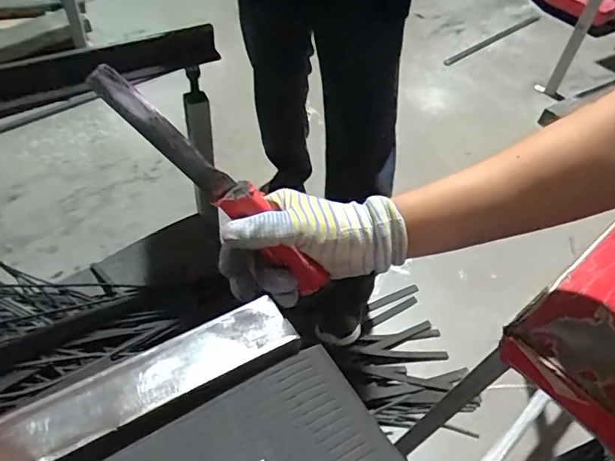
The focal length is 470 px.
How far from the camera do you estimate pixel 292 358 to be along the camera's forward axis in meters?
0.300

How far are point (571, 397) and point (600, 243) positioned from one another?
18.7 centimetres

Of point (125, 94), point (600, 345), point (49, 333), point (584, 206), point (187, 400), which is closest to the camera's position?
point (187, 400)

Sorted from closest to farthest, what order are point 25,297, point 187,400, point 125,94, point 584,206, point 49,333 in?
point 187,400 < point 125,94 < point 584,206 < point 49,333 < point 25,297

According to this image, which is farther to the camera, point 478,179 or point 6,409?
point 6,409

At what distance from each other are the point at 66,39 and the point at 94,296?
5.010 ft

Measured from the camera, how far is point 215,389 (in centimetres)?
27.9

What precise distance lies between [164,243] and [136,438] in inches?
48.73

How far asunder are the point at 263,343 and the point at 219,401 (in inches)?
1.65

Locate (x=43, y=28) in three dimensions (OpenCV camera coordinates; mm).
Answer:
(-1177, -901, 2104)

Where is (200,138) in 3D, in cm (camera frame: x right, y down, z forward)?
(-26.0, -22.4, 114.4)

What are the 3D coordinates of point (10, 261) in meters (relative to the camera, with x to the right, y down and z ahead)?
(-0.939, 0.098, 1.490)

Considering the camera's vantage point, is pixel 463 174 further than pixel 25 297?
No

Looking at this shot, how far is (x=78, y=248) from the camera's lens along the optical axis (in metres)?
1.542

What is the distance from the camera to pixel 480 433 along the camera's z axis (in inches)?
47.02

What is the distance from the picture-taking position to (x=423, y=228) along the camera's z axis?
14.64 inches

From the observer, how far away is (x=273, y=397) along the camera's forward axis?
11.20 inches

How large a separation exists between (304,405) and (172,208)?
4.761ft

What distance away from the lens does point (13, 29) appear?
2.112 metres

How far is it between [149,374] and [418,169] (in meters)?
1.870

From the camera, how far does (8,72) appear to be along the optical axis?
2.778 feet

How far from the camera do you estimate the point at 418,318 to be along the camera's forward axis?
4.526ft

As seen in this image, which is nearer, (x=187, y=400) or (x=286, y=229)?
(x=187, y=400)
